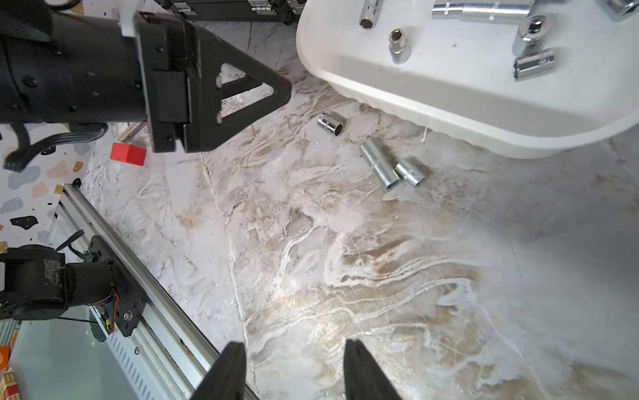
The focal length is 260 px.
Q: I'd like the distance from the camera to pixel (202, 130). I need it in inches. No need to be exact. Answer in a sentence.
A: Pixel (202, 130) is at a depth of 6in.
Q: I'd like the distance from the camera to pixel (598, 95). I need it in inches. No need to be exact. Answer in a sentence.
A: Pixel (598, 95) is at a depth of 8in.
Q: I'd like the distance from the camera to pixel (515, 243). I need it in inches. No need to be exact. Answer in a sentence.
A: Pixel (515, 243) is at a depth of 8in.
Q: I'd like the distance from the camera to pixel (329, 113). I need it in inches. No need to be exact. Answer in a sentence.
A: Pixel (329, 113) is at a depth of 12in.
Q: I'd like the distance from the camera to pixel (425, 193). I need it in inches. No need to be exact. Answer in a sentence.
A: Pixel (425, 193) is at a depth of 10in.
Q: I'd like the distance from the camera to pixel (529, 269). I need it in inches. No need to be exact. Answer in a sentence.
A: Pixel (529, 269) is at a depth of 8in.
